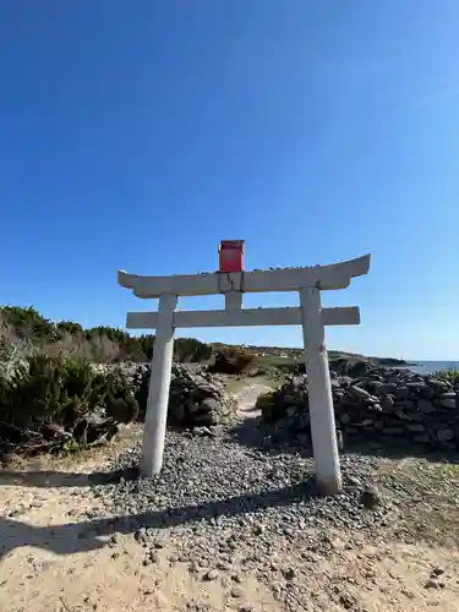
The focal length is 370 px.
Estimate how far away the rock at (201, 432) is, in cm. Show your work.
Edges: (192, 431), (212, 432)
Real size: about 38.1 cm
Size in pixels = sqrt((212 - 192)^2 + (432 - 431)^2) = 20 px
Distance = focal length * real size / size in pixels = 370 * 38.1 / 20 = 704.9 cm
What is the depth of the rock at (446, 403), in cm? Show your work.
Edges: (436, 402), (456, 402)
Real size: about 31.5 cm
Size in pixels = 456 - 436 = 20 px
Distance = focal length * real size / size in pixels = 370 * 31.5 / 20 = 582.8 cm
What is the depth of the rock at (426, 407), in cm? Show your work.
Edges: (418, 408), (434, 408)
Real size: about 26.7 cm
Size in pixels = 434 - 418 = 16 px
Distance = focal length * real size / size in pixels = 370 * 26.7 / 16 = 617.4 cm
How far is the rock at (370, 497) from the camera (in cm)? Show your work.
Edges: (370, 486), (370, 509)
Real size: about 24.4 cm
Size in pixels = 509 - 486 = 23 px
Distance = focal length * real size / size in pixels = 370 * 24.4 / 23 = 392.5 cm
